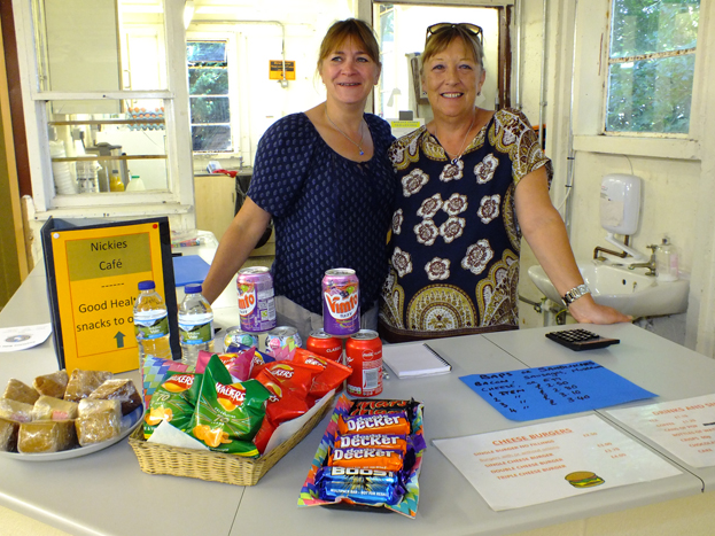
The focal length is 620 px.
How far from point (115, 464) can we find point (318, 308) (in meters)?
0.83

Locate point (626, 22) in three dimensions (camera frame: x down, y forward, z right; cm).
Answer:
(-106, 267, 116)

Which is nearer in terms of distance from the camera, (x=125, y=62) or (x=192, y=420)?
(x=192, y=420)

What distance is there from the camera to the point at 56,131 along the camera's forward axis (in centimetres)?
304

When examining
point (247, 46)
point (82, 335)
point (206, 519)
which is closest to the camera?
point (206, 519)

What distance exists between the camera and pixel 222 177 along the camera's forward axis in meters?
6.10

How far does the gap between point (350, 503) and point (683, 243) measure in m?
1.95

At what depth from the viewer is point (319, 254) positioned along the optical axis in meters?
1.71

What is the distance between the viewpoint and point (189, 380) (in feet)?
3.50

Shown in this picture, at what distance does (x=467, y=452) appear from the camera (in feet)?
3.43

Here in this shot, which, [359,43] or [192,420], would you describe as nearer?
[192,420]

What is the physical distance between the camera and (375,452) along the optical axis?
3.07ft

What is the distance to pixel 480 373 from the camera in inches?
54.9

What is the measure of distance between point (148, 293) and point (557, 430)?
872mm

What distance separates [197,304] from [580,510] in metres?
0.83

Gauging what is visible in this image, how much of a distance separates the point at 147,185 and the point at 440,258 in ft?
6.49

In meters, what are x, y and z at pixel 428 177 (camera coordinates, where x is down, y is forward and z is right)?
(-0.26, 1.78, 0.20)

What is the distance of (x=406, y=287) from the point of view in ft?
5.87

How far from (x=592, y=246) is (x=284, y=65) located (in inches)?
186

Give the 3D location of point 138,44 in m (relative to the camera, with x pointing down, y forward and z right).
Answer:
(-1.15, 3.19, -1.12)

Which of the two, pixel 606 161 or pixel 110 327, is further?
pixel 606 161

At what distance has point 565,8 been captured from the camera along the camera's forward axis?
9.59ft

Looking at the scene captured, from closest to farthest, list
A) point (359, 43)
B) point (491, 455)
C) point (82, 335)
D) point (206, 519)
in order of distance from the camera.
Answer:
point (206, 519), point (491, 455), point (82, 335), point (359, 43)
